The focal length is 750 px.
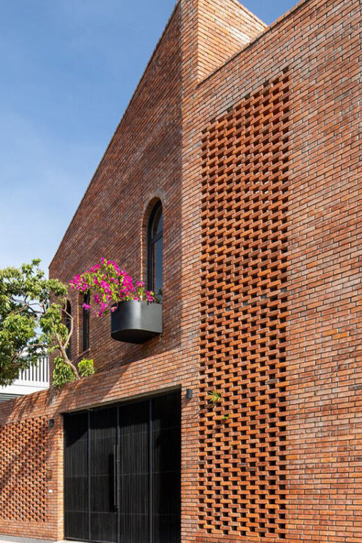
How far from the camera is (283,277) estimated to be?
11345mm

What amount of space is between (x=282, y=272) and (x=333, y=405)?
7.32 feet

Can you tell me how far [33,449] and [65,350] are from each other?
9.62 ft

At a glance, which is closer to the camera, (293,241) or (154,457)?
(293,241)

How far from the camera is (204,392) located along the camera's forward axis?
1279cm

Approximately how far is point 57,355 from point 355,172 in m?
12.7

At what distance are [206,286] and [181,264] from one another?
1.20 metres

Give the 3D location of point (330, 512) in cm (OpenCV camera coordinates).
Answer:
(198, 320, 998)

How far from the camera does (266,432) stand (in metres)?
11.3

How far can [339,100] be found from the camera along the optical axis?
425 inches

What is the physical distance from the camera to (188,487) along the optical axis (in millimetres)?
12826

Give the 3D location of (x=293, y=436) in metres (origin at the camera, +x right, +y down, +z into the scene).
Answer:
(1.61, 2.37, 10.77)

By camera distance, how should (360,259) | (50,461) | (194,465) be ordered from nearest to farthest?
(360,259) < (194,465) < (50,461)

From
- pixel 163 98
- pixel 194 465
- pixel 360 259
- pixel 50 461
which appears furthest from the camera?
pixel 50 461

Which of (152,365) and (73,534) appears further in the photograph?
(73,534)

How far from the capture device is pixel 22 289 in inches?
796

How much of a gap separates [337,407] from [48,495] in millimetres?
10910

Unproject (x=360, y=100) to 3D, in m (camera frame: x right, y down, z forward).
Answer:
(2.53, -2.41, 10.44)

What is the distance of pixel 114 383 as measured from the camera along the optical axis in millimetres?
15805

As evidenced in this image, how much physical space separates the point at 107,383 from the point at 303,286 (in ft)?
21.5

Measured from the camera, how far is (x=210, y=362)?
41.6 feet

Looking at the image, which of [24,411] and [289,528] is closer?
[289,528]

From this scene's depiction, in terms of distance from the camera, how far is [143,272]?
16665 millimetres
